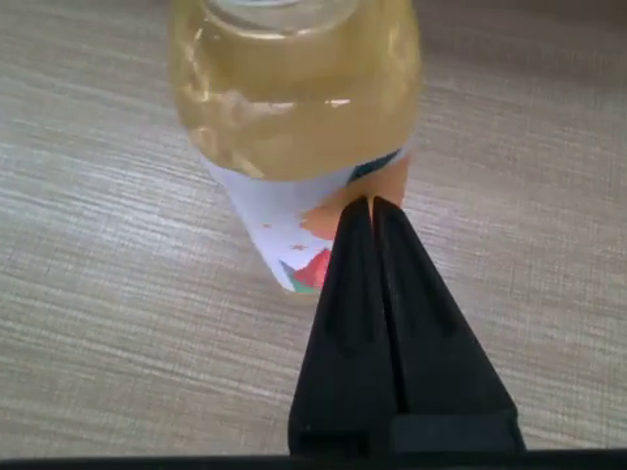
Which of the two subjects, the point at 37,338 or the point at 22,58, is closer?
the point at 37,338

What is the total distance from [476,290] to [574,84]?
5.74 inches

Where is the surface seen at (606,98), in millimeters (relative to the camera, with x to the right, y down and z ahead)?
(178, -83, 249)

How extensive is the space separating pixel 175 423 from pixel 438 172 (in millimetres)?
187

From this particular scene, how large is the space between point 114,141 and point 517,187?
0.233 metres

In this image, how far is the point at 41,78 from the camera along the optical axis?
272 mm

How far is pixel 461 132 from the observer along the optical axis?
0.804 feet

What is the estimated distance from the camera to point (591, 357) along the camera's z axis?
0.680 ft

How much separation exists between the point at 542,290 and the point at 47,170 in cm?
28.1

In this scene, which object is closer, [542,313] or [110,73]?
[542,313]

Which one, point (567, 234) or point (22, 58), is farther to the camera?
point (22, 58)

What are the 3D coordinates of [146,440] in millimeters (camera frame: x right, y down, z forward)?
(-77, 97, 205)

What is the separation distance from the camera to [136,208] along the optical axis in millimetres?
241

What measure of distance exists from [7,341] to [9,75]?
16.5 centimetres

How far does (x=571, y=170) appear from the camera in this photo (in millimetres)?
236

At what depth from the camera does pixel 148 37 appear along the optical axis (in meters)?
0.278

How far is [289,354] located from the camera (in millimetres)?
213

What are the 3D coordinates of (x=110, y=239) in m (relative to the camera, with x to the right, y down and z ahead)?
(-0.108, 0.002, 0.236)

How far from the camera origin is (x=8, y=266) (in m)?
0.235

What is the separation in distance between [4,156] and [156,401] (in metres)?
0.169

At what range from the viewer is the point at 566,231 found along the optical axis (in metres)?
0.226
